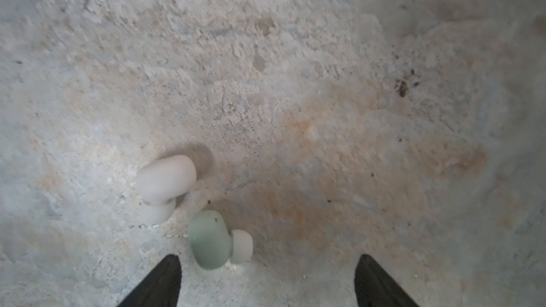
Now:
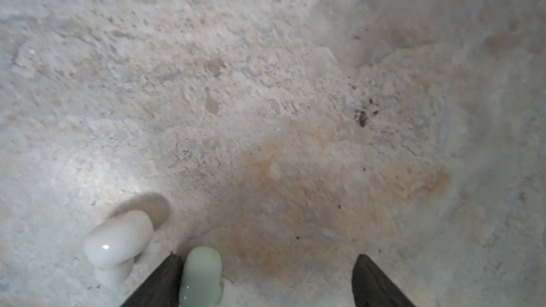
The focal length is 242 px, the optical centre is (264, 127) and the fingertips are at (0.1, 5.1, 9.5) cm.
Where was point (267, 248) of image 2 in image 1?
[299, 208]
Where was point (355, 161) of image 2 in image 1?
[391, 131]
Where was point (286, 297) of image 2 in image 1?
[313, 259]
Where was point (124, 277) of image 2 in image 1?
[165, 218]
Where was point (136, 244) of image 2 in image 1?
[180, 185]
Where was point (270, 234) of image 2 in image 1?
[303, 194]
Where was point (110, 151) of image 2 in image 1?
[162, 98]
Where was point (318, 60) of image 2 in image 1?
[363, 27]
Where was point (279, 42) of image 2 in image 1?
[327, 6]
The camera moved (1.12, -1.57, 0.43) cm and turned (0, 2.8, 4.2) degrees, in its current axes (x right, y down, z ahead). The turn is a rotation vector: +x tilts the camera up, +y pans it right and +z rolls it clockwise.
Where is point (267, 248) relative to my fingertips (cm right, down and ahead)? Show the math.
Same point in image 1: (299, 208)
Lens distortion: small
Corrected for the turn = (299, 208) rotated by (0, -2.8, -4.2) degrees = (293, 205)
Parallax in y = 205 - 248 = -43 px
Pixels from centre = 205 - 127 = 78 px
Depth = (focal length * move down - pixels from centre * move ahead) / parallax = (242 * (-1.57) - 78 * 0.43) / (-43) = (-379.94 - 33.54) / (-43) = -413.48 / (-43) = 9.6 cm
Right of the camera ≈ 0.1 cm
Down from the camera ≈ 4.5 cm
Offset = (right, down, depth) - fingertips = (0.1, 4.5, 9.6) - (0.1, 5.1, 9.5) = (0.0, -0.6, 0.1) cm
Between the fingers? yes
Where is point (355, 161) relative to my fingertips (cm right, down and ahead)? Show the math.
Same point in image 1: (391, 131)
Lens distortion: small
Corrected for the turn = (391, 131) rotated by (0, -2.8, -4.2) degrees = (376, 122)
Parallax in y = 122 - 161 = -39 px
Pixels from centre = 122 - 127 = -5 px
Depth = (focal length * move down - pixels from centre * move ahead) / parallax = (242 * (-1.57) - (-5) * 0.43) / (-39) = (-379.94 - (-2.15)) / (-39) = -377.79 / (-39) = 9.7 cm
Right of the camera = (x - centre x) * depth / focal length = (355 - 264) * 9.7 / 242 = 3.6 cm
Down from the camera = (y - centre y) * depth / focal length = (161 - 127) * 9.7 / 242 = 1.4 cm
Offset = (right, down, depth) - fingertips = (3.6, 1.4, 9.7) - (0.1, 5.1, 9.5) = (3.5, -3.7, 0.2) cm
Between the fingers? no
